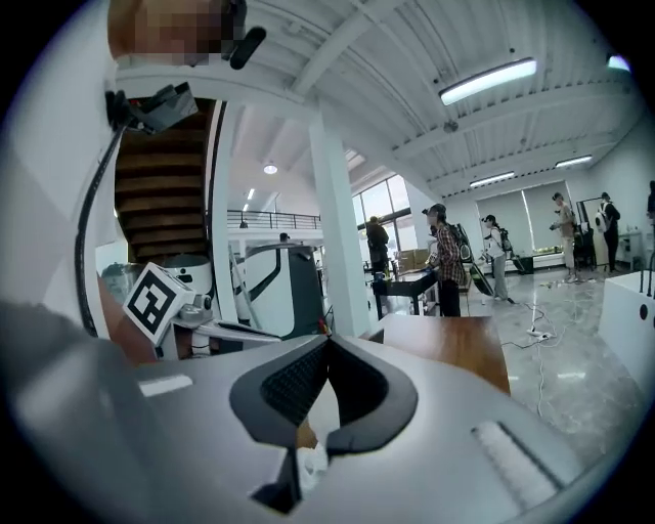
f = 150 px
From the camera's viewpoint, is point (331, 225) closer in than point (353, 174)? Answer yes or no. yes
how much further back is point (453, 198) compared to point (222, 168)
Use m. 3.10 meters
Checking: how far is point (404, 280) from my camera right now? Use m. 1.37 meters
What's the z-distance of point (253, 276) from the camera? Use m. 1.27 meters
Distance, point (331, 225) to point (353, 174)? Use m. 5.98 meters
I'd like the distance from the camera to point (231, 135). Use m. 0.90 meters
